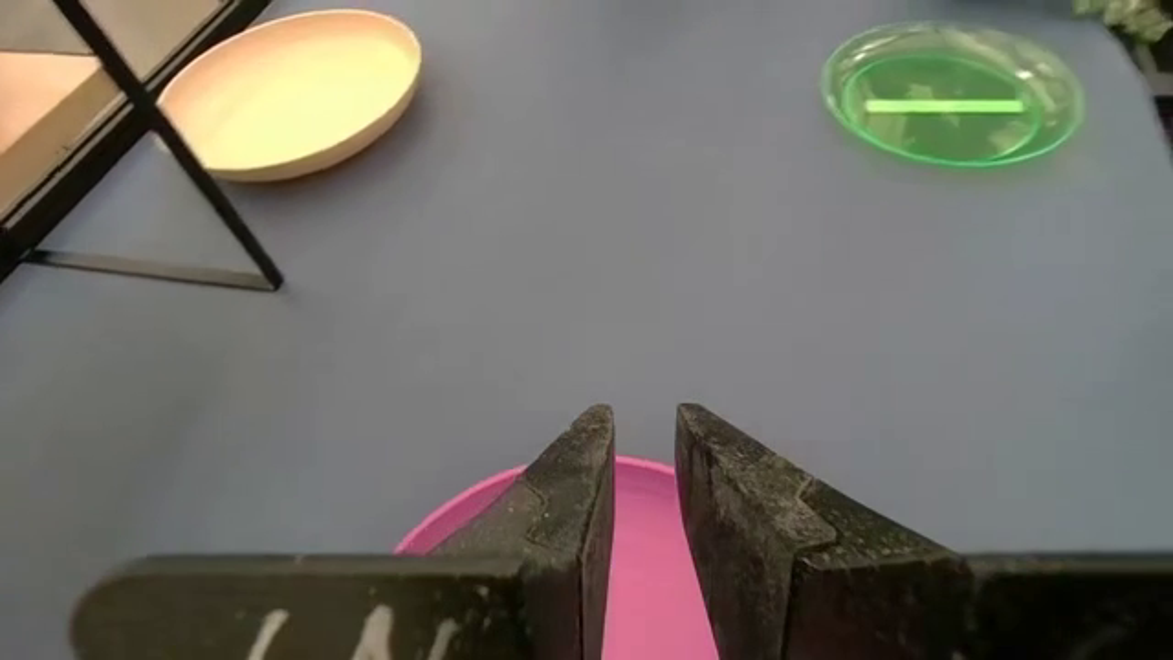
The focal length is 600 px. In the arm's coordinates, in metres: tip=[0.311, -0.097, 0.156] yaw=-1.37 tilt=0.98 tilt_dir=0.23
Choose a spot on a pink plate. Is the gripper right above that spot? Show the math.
Pink plate: pixel (657, 622)
Going straight down, the gripper lands at: (636, 618)
Gap right in the image: about 0.008 m
Gap up in the image: about -0.002 m
Image right, in the arm's axes = (cos(yaw), sin(yaw)) = (cos(-1.37), sin(-1.37)) = (0.199, -0.980)
Image up, in the arm's axes = (-sin(yaw), cos(yaw)) = (0.980, 0.199)
Move = gap right * image right + gap up * image up = 0.008 * (0.199, -0.980) + (-0.002) * (0.980, 0.199) = (0.000, -0.008) m
New position = tip + move = (0.311, -0.097) + (0.000, -0.008) = (0.311, -0.105) m
Length of the move = sqrt(0.000^2 + (-0.008)^2) = 0.008 m
Lined up (within 0.02 m)? 0.008 < 0.02, so yes
